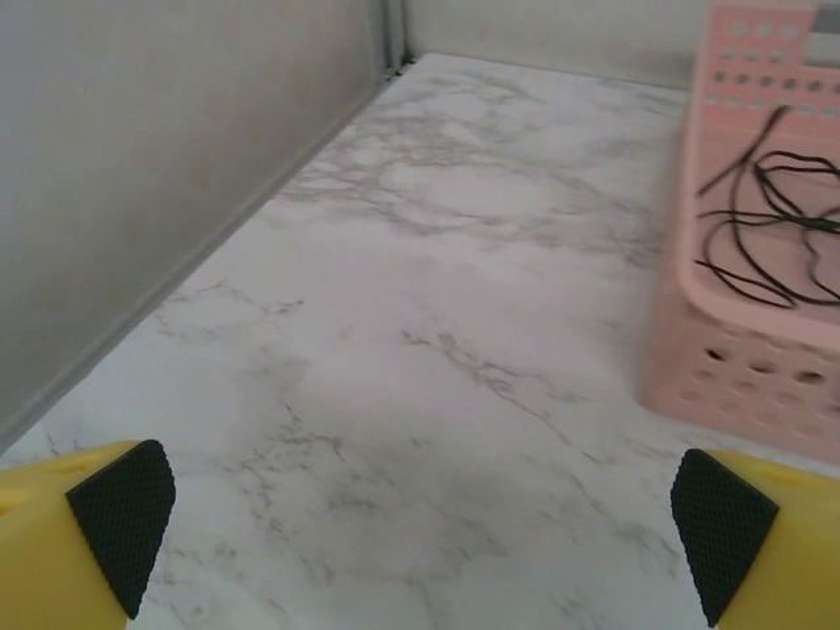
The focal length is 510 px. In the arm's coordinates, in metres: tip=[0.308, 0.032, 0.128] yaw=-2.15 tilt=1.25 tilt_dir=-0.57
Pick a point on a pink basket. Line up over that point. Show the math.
Pink basket: at (748, 368)
Spot straight below the gripper: (436, 620)
Error right in the picture ≈ 0.115 m
Error up in the picture ≈ 0.069 m
Picture right, in the arm's axes = (cos(yaw), sin(yaw)) = (cos(-2.15), sin(-2.15)) = (-0.547, -0.837)
Picture up, in the arm's axes = (-sin(yaw), cos(yaw)) = (0.837, -0.547)
Move = error right × picture right + error up × picture up = 0.115 × (-0.547, -0.837) + 0.069 × (0.837, -0.547) = (-0.005, -0.134) m
Target = tip + move = (0.308, 0.032) + (-0.005, -0.134) = (0.303, -0.102) m
Distance to move = √((-0.005)² + (-0.134)²) = 0.134 m
Lined up before the move (within 0.02 m)? 0.134 ≥ 0.02, so no
